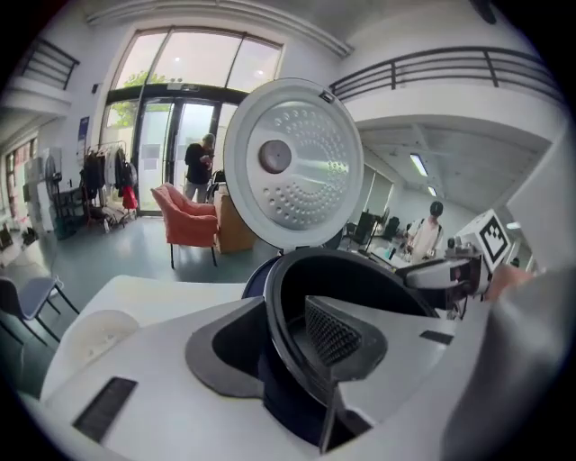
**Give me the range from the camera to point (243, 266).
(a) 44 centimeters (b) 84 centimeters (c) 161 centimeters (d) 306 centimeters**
c

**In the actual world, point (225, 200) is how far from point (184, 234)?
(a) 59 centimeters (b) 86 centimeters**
a

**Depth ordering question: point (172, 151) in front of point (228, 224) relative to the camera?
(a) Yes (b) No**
b

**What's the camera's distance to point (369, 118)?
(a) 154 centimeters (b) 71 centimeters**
a

